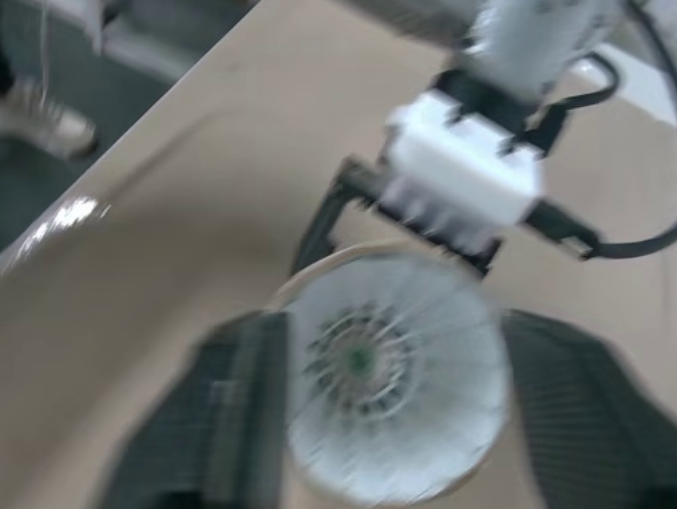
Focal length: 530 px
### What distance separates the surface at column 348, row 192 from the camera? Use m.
0.184 metres

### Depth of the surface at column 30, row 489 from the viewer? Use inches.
7.8 inches

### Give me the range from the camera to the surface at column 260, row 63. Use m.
0.393 metres

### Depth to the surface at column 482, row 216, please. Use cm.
16.9 centimetres

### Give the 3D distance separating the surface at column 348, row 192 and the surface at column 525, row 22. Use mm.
84 millimetres

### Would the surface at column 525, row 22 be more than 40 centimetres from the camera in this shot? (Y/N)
N

